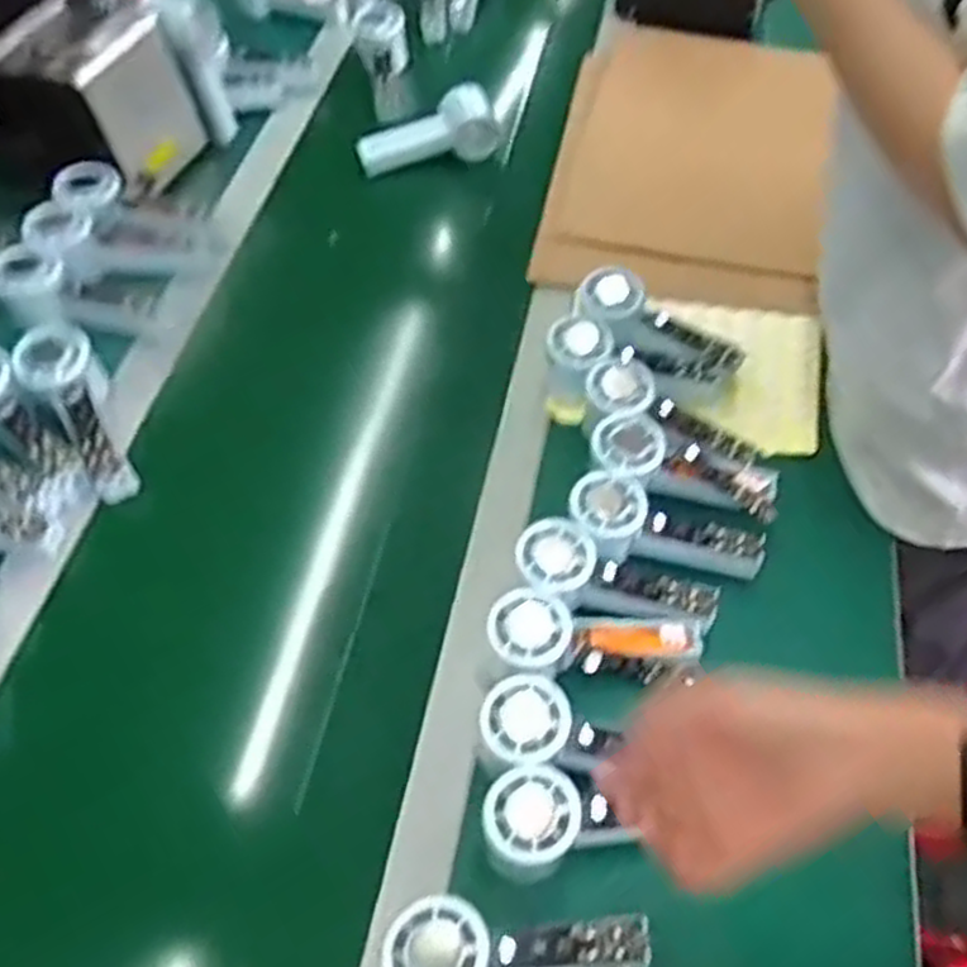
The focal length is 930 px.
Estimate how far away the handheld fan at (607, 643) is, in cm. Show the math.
Opposite edges: (487, 617), (698, 662)
Physical size ~ 15.2 cm
Size in pixels = sqrt((698 - 487)**2 + (662 - 617)**2) = 216 px
Depth = focal length * physical size / size in pixels = 930 * 15.2 / 216 = 65.4 cm
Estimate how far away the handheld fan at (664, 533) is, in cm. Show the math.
Opposite edges: (569, 495), (756, 575)
Physical size ~ 15.6 cm
Size in pixels = sqrt((756 - 569)**2 + (575 - 495)**2) = 203 px
Depth = focal length * physical size / size in pixels = 930 * 15.6 / 203 = 71.5 cm
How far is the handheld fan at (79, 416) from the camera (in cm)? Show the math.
Opposite edges: (38, 325), (113, 504)
Physical size ~ 15.9 cm
Size in pixels = sqrt((113 - 38)**2 + (504 - 325)**2) = 194 px
Depth = focal length * physical size / size in pixels = 930 * 15.9 / 194 = 76.2 cm
